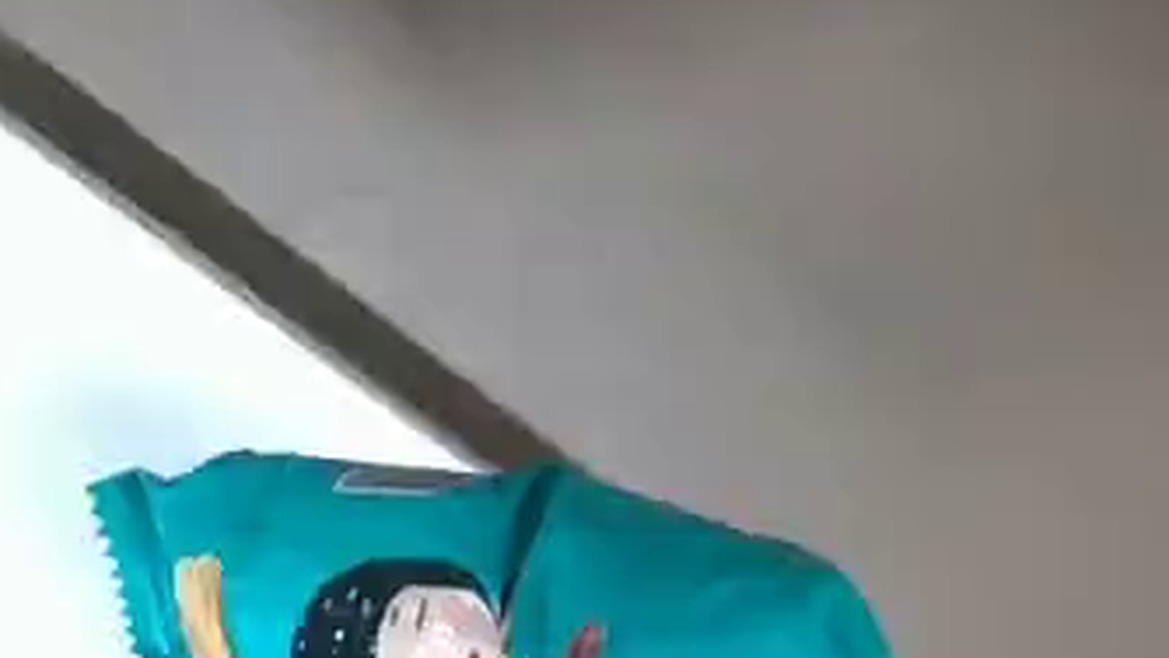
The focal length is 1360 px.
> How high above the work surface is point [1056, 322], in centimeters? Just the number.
0.0
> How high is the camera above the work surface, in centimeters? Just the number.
24.9
